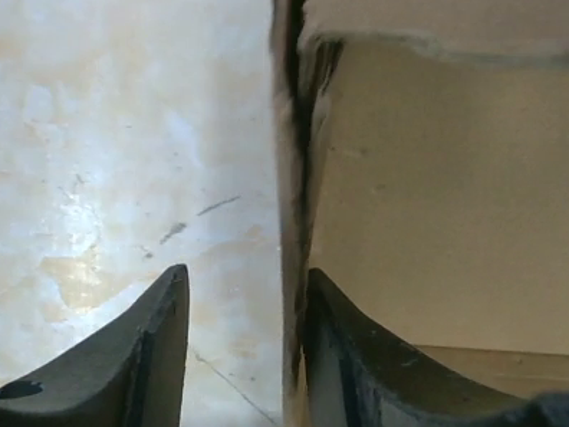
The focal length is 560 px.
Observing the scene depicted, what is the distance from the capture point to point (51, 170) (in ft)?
0.79

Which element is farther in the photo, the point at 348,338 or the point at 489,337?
the point at 489,337

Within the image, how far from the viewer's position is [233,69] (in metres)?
0.23

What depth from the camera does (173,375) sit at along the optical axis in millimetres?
117

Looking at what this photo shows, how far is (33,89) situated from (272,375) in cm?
16.3

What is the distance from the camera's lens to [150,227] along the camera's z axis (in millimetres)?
241

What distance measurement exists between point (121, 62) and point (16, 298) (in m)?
0.12

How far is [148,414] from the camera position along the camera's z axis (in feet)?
0.29

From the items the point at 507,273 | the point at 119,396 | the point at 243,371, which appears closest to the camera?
the point at 119,396

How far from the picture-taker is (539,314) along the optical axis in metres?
0.23

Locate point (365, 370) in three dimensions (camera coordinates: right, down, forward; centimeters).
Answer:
(1.2, 2.3, 8.4)

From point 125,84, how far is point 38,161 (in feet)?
0.17

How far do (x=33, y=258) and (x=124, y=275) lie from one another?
0.04 meters

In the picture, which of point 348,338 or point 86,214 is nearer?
point 348,338

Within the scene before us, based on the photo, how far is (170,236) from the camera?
0.791 ft

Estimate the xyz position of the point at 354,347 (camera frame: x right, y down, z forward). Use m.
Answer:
(0.011, 0.022, 0.094)

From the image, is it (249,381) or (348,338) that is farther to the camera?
(249,381)

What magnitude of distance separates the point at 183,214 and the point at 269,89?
6.4 centimetres

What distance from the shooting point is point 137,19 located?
235mm

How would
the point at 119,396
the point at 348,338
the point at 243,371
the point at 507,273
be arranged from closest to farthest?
1. the point at 119,396
2. the point at 348,338
3. the point at 507,273
4. the point at 243,371

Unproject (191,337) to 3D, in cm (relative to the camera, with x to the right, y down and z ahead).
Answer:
(-4.1, 5.4, 24.4)

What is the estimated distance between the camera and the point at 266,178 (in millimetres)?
237

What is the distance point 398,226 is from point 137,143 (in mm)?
115
